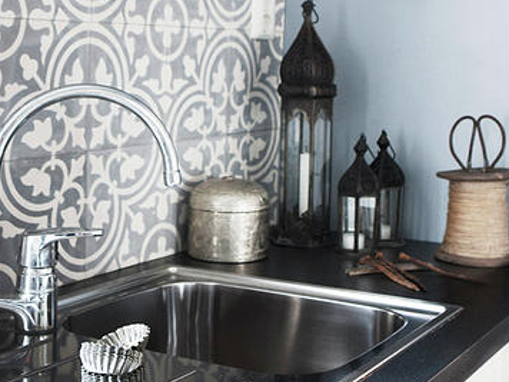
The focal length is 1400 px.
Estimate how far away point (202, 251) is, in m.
2.222
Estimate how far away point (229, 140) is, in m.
2.405
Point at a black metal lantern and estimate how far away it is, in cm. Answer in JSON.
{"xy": [306, 136], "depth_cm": 242.1}
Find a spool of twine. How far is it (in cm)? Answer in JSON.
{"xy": [478, 221], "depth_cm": 222.7}
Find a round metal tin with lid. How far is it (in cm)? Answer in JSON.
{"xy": [229, 221], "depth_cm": 220.5}
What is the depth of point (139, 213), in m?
2.165
